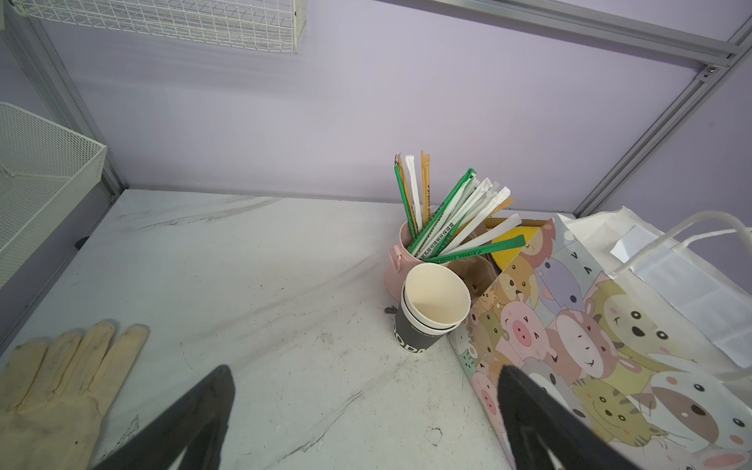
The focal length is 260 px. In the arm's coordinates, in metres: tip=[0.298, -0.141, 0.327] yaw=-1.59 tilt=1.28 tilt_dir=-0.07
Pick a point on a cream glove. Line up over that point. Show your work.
Cream glove: at (58, 387)
Going straight down, the gripper lands: below the image
Gap right in the image ≈ -0.321 m
Gap up in the image ≈ 0.080 m
Image right, in the arm's axes = (cos(yaw), sin(yaw)) = (cos(-1.59), sin(-1.59)) = (-0.019, -1.000)
Image up, in the arm's axes = (-sin(yaw), cos(yaw)) = (1.000, -0.019)
Move = gap right × image right + gap up × image up = -0.321 × (-0.019, -1.000) + 0.080 × (1.000, -0.019) = (0.086, 0.319) m
Target = tip + move = (0.298, -0.141) + (0.086, 0.319) = (0.384, 0.178) m
Distance to move = √(0.086² + 0.319²) = 0.330 m
Already lined up (within 0.02 m)? 0.330 ≥ 0.02, so no
